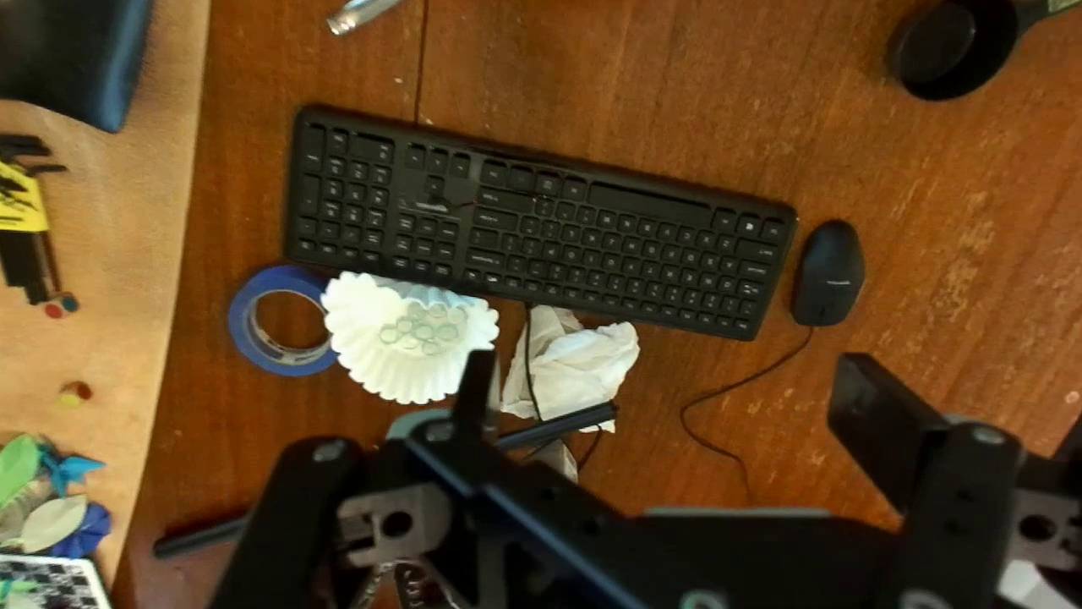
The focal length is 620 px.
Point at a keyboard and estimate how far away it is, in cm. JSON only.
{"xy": [423, 205], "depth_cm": 54.0}
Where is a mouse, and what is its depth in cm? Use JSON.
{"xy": [828, 284], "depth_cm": 57.4}
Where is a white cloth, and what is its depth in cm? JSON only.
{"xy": [580, 358], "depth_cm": 61.7}
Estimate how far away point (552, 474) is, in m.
0.096
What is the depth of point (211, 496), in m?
0.706
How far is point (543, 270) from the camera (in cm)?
56.7
